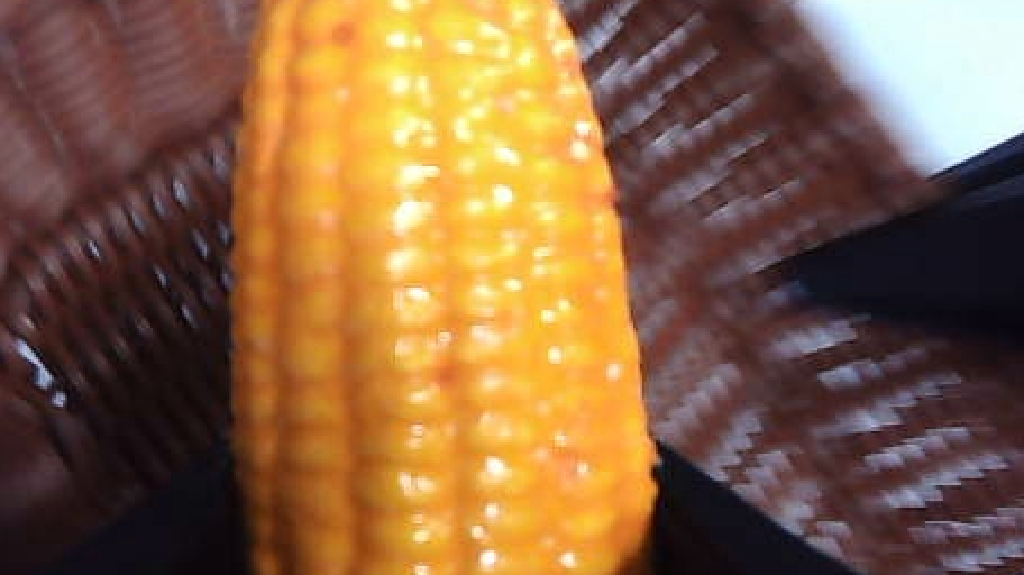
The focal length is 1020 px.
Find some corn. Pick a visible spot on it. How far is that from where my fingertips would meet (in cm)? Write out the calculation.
Where the fingertips would meet: at (438, 463), depth ≈ 13.3 cm
Corn: at (445, 448), depth ≈ 8.1 cm
Ahead = object depth - fingertip depth = 8.1 - 13.3 = -5.2 cm
Right of the fingertips ≈ 0.1 cm
Down from the fingertips ≈ -1.2 cm
Distance = √(ahead² + right² + down²) = √((-5.2)² + 0.1² + (-1.2)²) = 5.3 cm
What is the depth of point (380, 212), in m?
0.085
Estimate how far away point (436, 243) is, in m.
0.085
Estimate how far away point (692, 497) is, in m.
0.089
